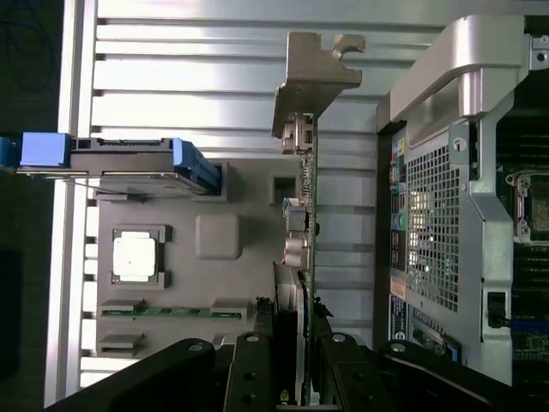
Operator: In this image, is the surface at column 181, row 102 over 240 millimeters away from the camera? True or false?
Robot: true
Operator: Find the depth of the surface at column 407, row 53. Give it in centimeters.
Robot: roughly 36.1 centimeters
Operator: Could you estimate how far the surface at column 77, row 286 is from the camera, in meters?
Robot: roughly 0.356 meters
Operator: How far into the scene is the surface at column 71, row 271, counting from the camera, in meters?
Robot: roughly 0.357 meters
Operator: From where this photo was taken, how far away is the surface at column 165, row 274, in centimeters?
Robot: roughly 34.3 centimeters
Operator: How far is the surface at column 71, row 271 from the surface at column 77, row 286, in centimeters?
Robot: roughly 1.7 centimeters
